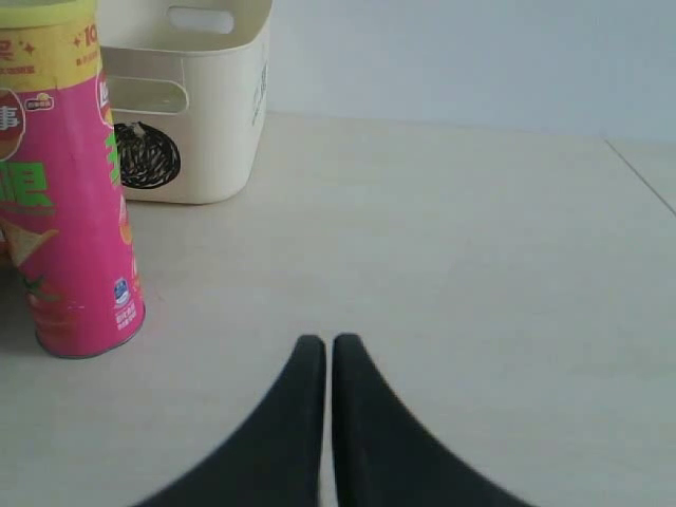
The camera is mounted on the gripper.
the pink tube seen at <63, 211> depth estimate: 26.6 centimeters
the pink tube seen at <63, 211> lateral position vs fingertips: Left 13.6 centimeters
